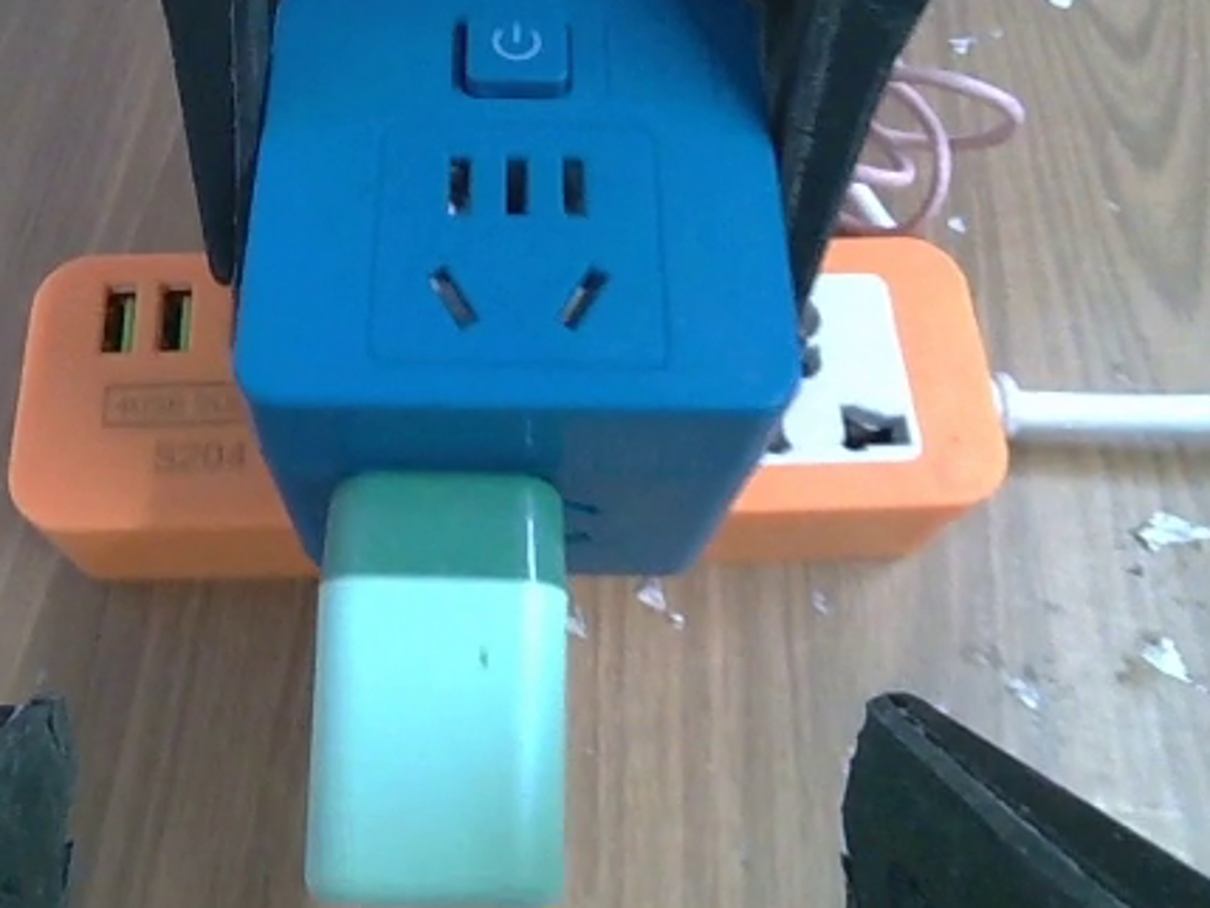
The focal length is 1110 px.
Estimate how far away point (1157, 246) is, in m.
0.23
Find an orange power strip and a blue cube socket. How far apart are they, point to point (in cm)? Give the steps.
Orange power strip: at (142, 475), depth ≈ 17.3 cm
Blue cube socket: at (517, 263), depth ≈ 11.9 cm
Offset across the image ≈ 6.2 cm
Depth offset = 17.3 − 11.9 = 5.4 cm
Distance = √(offset across the image² + depth offset²) = √(6.2² + 5.4²) = 8.2 cm
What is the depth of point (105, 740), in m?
0.18
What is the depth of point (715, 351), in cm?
11.4
